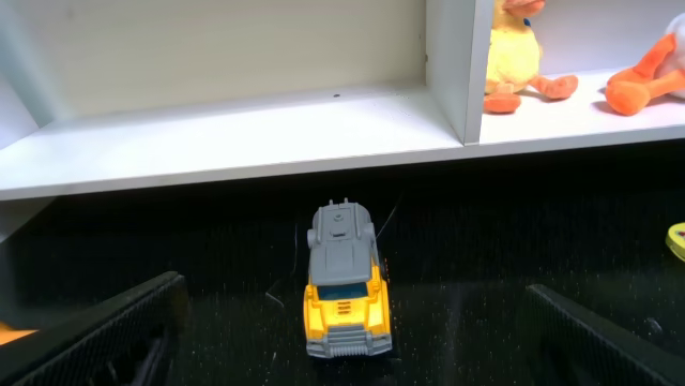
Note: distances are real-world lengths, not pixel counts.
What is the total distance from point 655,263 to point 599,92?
0.551ft

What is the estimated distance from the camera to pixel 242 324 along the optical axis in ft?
0.908

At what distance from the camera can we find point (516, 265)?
29.1cm

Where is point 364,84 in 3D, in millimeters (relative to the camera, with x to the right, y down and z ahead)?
(38, -142, 450)

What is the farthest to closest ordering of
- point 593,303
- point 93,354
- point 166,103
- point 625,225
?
point 166,103 > point 625,225 > point 593,303 > point 93,354

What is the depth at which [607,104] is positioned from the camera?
0.313 m

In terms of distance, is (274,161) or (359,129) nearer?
(274,161)

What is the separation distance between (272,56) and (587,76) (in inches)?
14.33

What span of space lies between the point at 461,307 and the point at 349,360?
9.5 centimetres

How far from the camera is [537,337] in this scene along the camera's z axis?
8.8cm

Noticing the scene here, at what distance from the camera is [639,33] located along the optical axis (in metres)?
0.371

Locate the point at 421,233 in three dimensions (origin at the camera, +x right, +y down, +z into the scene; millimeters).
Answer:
(85, 38, 340)

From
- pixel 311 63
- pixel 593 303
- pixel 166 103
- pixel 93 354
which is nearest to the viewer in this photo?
pixel 93 354

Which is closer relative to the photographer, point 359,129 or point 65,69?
point 359,129

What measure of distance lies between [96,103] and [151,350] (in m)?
0.514

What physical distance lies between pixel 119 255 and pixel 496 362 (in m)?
0.368

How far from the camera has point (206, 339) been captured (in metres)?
0.268

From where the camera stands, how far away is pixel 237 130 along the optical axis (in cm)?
37.5

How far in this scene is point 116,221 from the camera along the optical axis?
42.6cm

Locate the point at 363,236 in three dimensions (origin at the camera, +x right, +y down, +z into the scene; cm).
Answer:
(2.0, 3.0, 24.4)

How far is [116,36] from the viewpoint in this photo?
1.408 ft

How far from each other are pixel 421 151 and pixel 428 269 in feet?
0.333

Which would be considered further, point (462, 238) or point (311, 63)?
point (311, 63)
